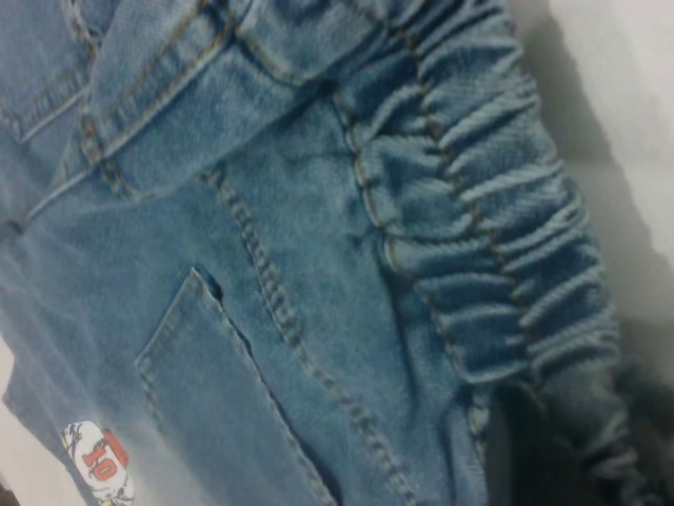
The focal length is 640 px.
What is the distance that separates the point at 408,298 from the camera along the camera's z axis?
162 mm

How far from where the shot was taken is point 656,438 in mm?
117

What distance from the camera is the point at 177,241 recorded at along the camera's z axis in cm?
23.8

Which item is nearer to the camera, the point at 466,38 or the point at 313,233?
the point at 466,38

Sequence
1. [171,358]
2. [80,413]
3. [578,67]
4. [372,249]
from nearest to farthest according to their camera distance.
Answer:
[578,67], [372,249], [171,358], [80,413]

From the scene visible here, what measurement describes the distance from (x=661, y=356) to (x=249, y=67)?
0.361ft

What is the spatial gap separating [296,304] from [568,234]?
0.089 m

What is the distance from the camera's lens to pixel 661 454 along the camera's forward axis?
115mm

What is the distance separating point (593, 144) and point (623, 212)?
14 mm

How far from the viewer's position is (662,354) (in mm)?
133

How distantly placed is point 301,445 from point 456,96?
146 millimetres

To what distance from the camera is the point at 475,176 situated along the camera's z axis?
13.8 centimetres

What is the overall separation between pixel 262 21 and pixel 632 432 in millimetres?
113

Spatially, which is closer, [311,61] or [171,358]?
[311,61]

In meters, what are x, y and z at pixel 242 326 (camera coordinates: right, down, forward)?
(-0.031, 0.024, 0.226)

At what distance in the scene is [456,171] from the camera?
0.140 meters

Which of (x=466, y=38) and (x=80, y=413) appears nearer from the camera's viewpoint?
(x=466, y=38)

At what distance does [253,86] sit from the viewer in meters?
0.154

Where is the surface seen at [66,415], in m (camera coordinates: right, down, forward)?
(-0.165, 0.098, 0.404)

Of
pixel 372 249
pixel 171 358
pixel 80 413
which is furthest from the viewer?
pixel 80 413

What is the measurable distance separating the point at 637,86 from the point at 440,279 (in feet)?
0.194

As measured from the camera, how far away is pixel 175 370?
0.283 metres

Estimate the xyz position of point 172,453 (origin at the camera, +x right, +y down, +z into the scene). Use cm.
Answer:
(-8.1, 9.8, 32.6)
